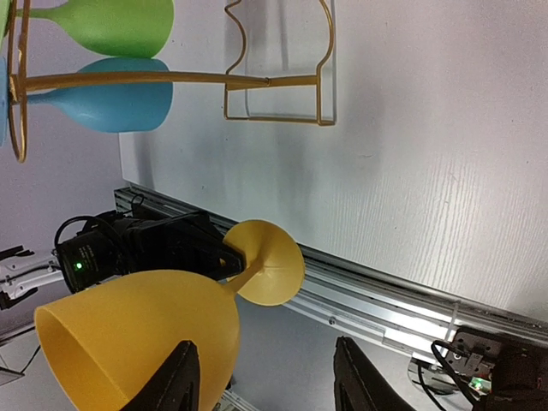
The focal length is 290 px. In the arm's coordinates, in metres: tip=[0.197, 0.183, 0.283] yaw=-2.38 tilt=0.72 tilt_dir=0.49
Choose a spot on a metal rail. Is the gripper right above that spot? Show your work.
Metal rail: pixel (385, 300)
Where the gripper would land: (426, 194)
Error right in the image ≈ -0.029 m
Error up in the image ≈ -0.149 m
Image right, in the arm's axes = (cos(yaw), sin(yaw)) = (cos(-2.38), sin(-2.38)) = (-0.724, -0.690)
Image up, in the arm's axes = (-sin(yaw), cos(yaw)) = (0.690, -0.724)
Move = error right × image right + error up × image up = -0.029 × (-0.724, -0.690) + (-0.149) × (0.690, -0.724) = (-0.082, 0.128) m
Goal = tip + move = (0.197, 0.183) + (-0.082, 0.128) = (0.115, 0.311) m
Length of the move = √((-0.082)² + 0.128²) = 0.152 m
Lined up (within 0.02 m)? 0.152 ≥ 0.02, so no
